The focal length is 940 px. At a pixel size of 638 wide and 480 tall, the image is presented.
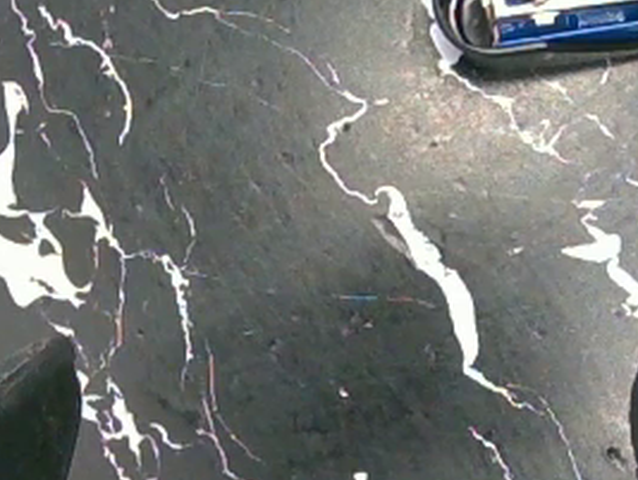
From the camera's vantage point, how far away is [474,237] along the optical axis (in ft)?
0.751

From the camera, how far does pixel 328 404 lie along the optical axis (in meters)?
0.235

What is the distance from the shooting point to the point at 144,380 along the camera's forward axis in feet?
0.791

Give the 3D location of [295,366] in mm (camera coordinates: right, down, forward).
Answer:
(-6, 32, 236)

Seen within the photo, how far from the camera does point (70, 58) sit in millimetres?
240

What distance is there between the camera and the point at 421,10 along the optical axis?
228 mm

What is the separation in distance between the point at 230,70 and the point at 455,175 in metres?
0.061

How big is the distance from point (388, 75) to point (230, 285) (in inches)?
2.57

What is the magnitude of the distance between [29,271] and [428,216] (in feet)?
0.338

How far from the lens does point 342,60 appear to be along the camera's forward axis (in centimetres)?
23.1

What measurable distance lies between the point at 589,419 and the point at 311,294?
0.246 ft

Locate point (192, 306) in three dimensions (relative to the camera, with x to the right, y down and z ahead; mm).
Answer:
(-32, 17, 239)

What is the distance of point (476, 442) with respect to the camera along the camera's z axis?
0.231m

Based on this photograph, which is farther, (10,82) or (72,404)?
(10,82)

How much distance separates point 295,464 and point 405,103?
9.4 cm

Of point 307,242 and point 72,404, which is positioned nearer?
point 72,404

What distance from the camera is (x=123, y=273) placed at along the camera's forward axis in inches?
9.47

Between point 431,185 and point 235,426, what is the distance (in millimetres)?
78

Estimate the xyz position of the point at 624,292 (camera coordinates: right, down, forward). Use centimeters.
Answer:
(7.4, 1.3, 22.5)

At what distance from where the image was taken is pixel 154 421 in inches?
9.49

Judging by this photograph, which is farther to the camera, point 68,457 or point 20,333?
point 20,333
